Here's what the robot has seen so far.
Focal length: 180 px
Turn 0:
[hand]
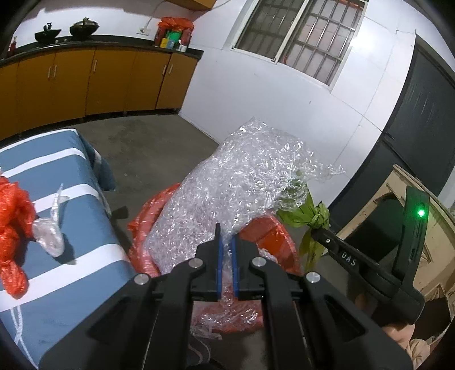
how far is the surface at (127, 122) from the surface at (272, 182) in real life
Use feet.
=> about 5.7 ft
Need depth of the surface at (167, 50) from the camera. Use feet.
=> about 4.1 ft
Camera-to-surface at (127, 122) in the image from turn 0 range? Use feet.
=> about 4.7 ft
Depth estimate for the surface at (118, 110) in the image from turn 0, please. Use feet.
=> about 4.5 ft
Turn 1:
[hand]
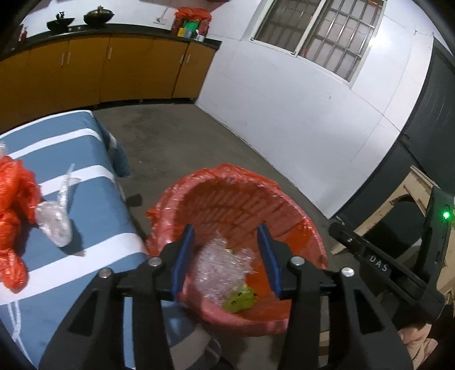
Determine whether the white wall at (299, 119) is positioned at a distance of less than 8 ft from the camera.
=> yep
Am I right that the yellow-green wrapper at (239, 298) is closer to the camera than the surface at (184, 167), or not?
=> yep
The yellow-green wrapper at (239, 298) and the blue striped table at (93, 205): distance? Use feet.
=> about 1.1 ft
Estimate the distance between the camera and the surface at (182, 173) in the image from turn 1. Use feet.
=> about 3.4 ft
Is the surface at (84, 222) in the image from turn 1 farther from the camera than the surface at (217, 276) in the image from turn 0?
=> yep
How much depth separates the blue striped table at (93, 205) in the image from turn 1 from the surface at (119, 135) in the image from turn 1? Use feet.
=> about 2.9 ft
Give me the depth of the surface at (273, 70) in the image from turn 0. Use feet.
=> about 3.9 ft
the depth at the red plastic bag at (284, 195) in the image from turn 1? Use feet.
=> about 1.1 ft
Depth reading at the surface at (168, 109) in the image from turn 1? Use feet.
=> about 5.3 ft
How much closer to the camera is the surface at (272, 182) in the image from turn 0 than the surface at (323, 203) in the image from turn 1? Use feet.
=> 3.8 ft
